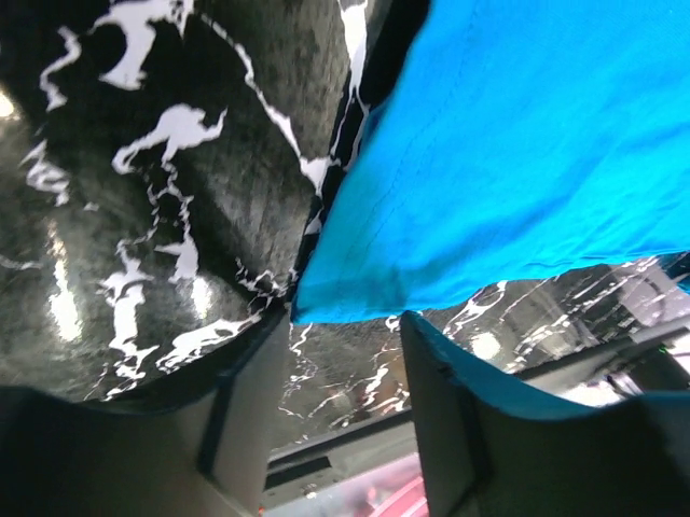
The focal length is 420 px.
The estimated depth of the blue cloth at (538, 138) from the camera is 124 millimeters.
